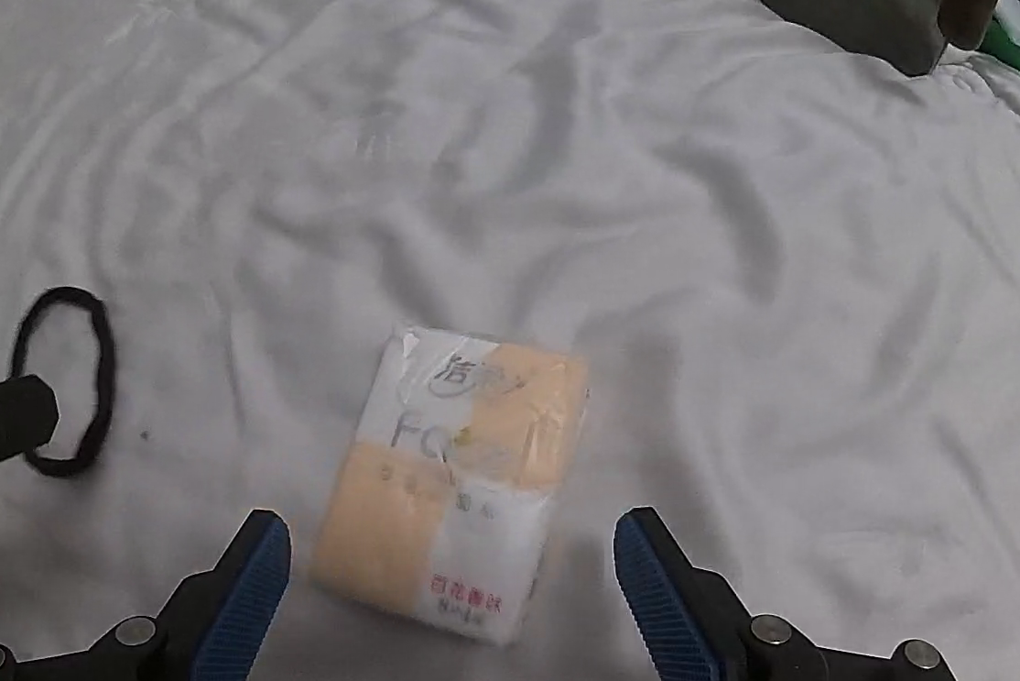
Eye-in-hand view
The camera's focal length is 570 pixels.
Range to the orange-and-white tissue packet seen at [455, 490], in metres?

0.126 m.

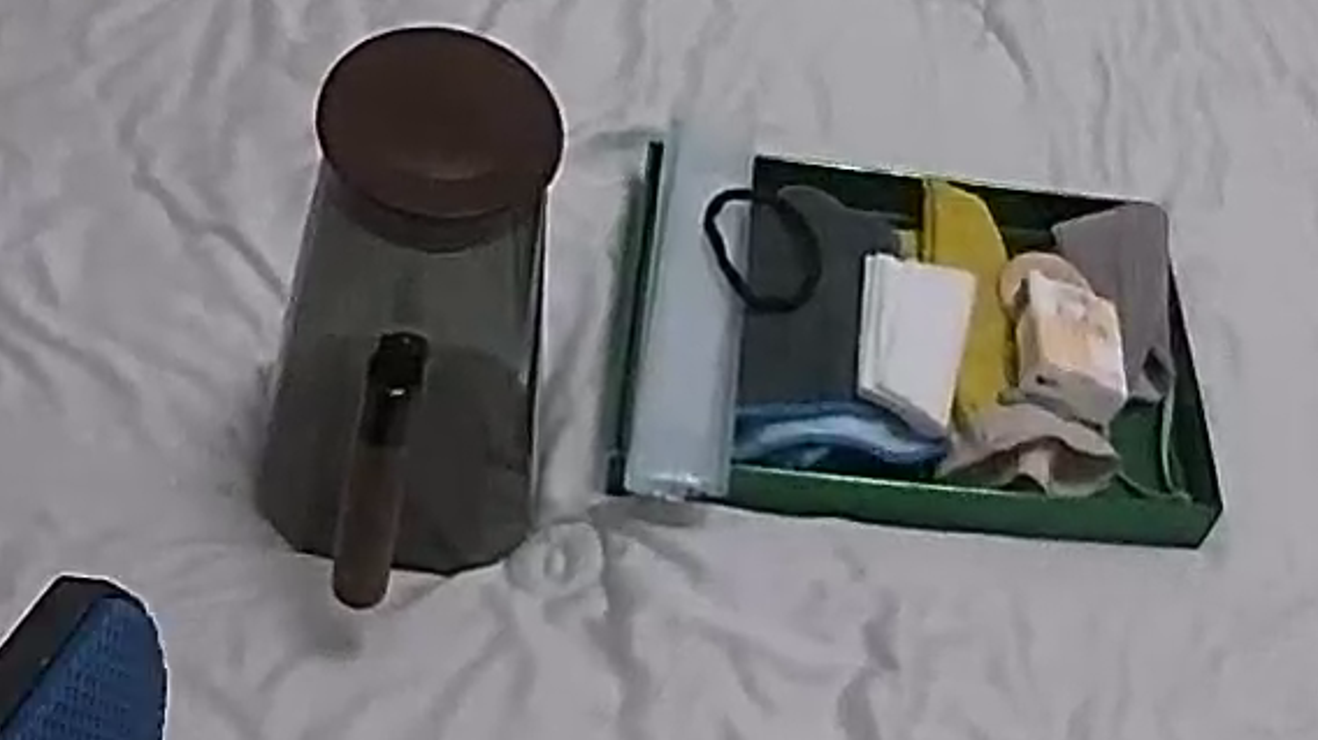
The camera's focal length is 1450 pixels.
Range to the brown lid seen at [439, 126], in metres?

0.469 m.

